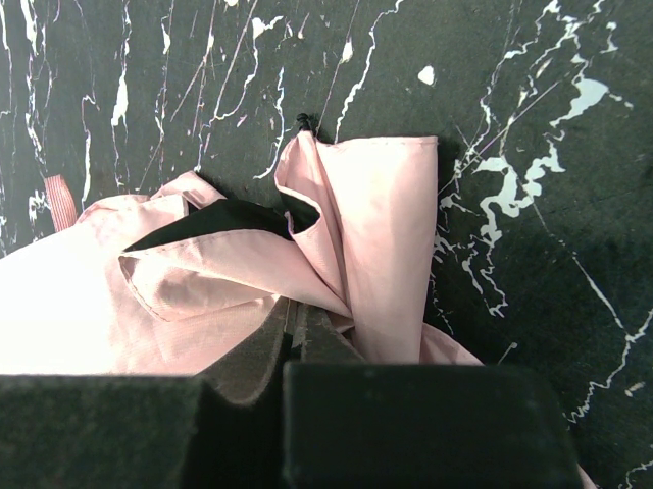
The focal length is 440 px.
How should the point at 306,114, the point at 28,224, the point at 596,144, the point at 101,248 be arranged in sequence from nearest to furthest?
the point at 596,144, the point at 306,114, the point at 101,248, the point at 28,224

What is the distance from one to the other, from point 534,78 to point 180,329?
0.131m

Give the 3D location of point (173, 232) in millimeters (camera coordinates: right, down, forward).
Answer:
(-50, -4, 144)

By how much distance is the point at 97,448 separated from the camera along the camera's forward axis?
0.029 m

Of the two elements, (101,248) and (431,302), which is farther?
(101,248)

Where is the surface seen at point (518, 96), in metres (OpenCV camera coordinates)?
(0.043, -0.033, 0.098)

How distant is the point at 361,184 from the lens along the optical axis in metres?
0.118

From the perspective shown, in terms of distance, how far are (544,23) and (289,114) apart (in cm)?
7.8

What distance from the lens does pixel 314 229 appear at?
13.0cm

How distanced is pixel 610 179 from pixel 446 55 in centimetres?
4.7

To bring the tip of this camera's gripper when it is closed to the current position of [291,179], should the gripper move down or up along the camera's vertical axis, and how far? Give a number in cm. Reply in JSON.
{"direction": "up", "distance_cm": 4.0}

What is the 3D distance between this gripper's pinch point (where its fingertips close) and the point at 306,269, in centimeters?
1.8

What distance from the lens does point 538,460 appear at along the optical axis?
0.029 m

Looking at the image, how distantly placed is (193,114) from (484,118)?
0.397 ft

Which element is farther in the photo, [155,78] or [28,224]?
[28,224]

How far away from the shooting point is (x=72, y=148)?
0.270 meters

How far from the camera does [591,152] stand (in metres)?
0.091

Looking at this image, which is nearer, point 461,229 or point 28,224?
point 461,229

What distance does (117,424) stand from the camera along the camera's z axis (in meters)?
0.031

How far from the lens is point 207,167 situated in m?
0.181

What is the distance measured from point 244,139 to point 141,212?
5.5 cm

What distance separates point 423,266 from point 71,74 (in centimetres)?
24.1

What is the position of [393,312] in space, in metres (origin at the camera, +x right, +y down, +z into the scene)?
(0.018, 0.018, 0.117)

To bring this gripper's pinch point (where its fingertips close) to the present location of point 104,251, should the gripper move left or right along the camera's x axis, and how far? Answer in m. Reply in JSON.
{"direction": "left", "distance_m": 0.075}

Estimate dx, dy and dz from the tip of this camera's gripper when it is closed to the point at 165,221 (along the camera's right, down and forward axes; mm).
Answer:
(-55, -28, 26)

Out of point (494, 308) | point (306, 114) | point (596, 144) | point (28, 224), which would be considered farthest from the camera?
point (28, 224)

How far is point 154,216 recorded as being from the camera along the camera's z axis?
0.579 ft
